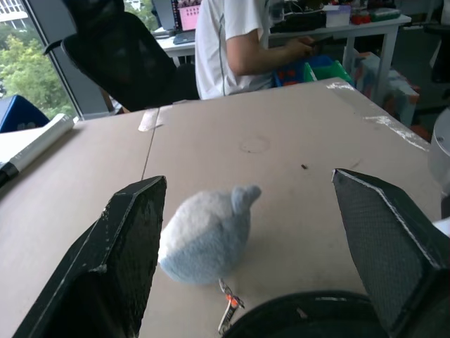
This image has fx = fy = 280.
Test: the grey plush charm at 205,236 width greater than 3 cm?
Yes.
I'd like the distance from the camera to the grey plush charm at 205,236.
20.2 cm.
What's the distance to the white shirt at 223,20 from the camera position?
83.7 cm.
